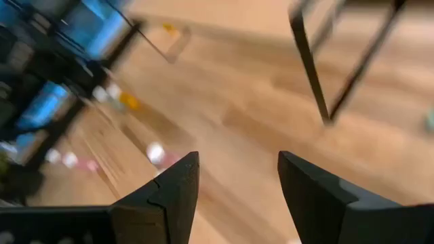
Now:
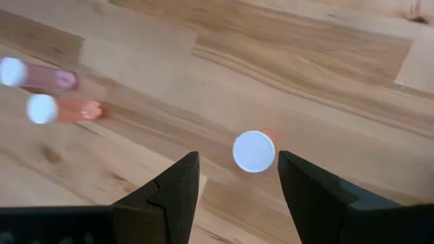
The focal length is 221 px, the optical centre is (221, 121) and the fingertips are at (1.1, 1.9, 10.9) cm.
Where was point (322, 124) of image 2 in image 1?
out of view
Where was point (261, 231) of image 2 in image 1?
out of view
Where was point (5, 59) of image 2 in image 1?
[152, 143]
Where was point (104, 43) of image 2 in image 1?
[209, 145]
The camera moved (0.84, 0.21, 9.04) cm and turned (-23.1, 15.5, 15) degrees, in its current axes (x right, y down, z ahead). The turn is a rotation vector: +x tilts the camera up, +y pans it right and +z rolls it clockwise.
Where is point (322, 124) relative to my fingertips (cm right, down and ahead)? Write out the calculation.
Same point in image 1: out of view, so can't triangulate
Depth by eye ≈ 18.4 cm
Right of the camera = (x - centre x) × depth / focal length = (322 - 221) × 18.4 / 221 = 8.4 cm
Down from the camera = (y - centre y) × depth / focal length = (124 - 121) × 18.4 / 221 = 0.2 cm
Offset = (right, down, depth) - fingertips = (8.4, 0.2, 18.4) - (1.1, 1.9, 10.9) = (7.3, -1.7, 7.5) cm
Between the fingers? no
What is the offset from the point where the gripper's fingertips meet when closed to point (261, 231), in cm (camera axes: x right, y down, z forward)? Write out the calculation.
Same point in image 1: out of view, so can't triangulate
Depth by eye ≈ 20.3 cm
Right of the camera = (x - centre x) × depth / focal length = (261 - 221) × 20.3 / 221 = 3.7 cm
Down from the camera = (y - centre y) × depth / focal length = (231 - 121) × 20.3 / 221 = 10.1 cm
Offset = (right, down, depth) - fingertips = (3.7, 10.1, 20.3) - (1.1, 1.9, 10.9) = (2.6, 8.2, 9.4) cm
Between the fingers? no
